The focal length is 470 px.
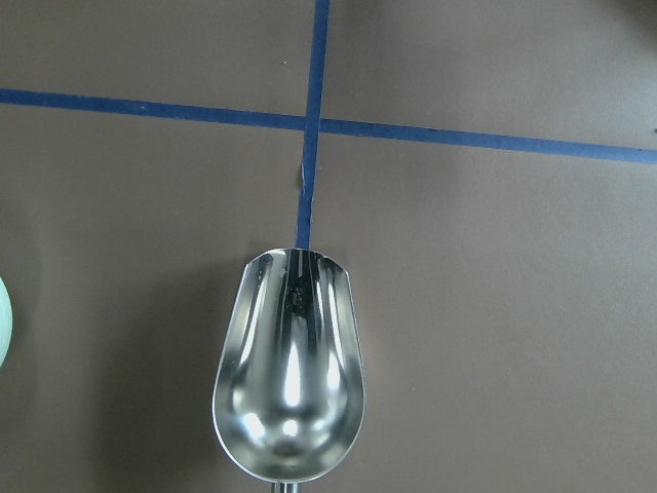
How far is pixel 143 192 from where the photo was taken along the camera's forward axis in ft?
1.091

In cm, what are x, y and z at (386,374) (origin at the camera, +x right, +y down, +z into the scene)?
(4.2, 9.5, 34.8)

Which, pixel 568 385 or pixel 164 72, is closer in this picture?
pixel 164 72

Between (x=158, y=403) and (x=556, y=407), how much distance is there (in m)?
0.293

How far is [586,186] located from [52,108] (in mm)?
387

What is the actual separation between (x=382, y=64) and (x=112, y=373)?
0.292 metres

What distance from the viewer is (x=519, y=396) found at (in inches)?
13.95

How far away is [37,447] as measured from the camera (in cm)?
33.1

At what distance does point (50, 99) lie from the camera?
32.7 centimetres

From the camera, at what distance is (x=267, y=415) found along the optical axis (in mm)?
312

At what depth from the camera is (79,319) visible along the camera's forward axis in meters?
0.332

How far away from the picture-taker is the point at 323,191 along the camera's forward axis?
34.1cm

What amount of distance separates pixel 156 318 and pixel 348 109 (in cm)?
20.2

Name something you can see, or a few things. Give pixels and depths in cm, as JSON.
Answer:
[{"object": "empty metal scoop", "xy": [290, 380], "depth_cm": 31.7}]

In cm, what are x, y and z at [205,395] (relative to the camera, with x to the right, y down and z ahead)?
(-8.8, 10.8, 33.9)

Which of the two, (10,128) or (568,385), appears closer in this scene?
(10,128)

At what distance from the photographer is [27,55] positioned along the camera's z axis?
32.5 centimetres
